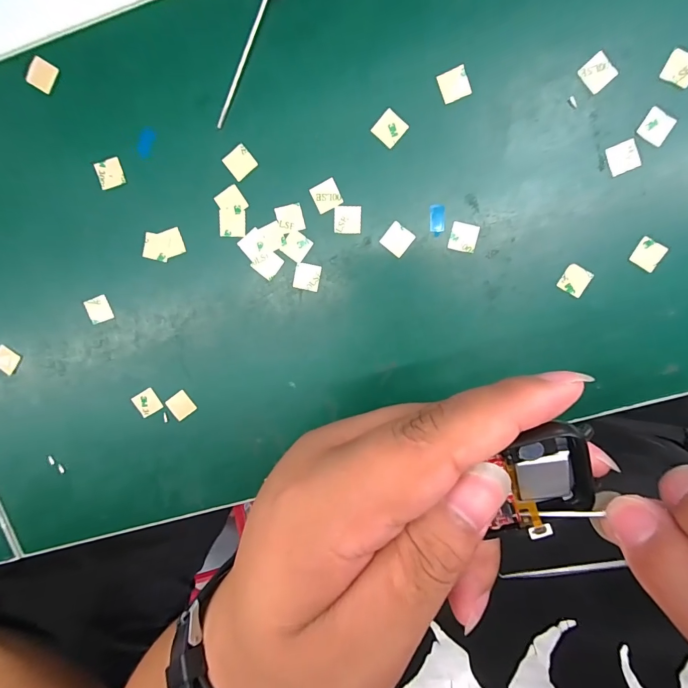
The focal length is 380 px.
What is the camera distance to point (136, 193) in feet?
0.740

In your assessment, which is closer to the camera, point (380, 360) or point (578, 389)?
point (578, 389)

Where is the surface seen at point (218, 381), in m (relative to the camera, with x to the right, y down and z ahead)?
(-0.081, 0.024, 0.243)

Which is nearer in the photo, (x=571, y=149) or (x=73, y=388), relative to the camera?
(x=571, y=149)

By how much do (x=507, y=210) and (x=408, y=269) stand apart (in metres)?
0.064

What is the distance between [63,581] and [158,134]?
1.827 ft

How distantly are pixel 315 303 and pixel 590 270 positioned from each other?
161mm

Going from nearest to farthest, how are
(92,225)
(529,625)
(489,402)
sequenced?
(489,402), (529,625), (92,225)

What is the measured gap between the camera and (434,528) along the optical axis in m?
0.105

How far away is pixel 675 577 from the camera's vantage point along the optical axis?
91 mm

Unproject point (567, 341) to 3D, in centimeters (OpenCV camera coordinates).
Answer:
(13.2, -0.1, 22.2)

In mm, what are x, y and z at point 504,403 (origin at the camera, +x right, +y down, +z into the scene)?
(44, 16, 102)

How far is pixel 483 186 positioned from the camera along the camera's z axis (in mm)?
213

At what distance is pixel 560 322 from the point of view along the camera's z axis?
0.728ft

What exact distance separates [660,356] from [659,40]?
169mm

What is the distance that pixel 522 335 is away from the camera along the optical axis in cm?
22.2

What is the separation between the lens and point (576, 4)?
0.197m

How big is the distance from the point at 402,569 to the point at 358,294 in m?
0.157

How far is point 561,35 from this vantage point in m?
0.199

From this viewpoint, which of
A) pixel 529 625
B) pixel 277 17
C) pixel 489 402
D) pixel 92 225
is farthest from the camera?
pixel 92 225

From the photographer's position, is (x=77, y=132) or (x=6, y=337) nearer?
(x=77, y=132)

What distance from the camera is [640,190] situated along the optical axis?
0.210m

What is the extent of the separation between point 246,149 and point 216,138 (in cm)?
1.8
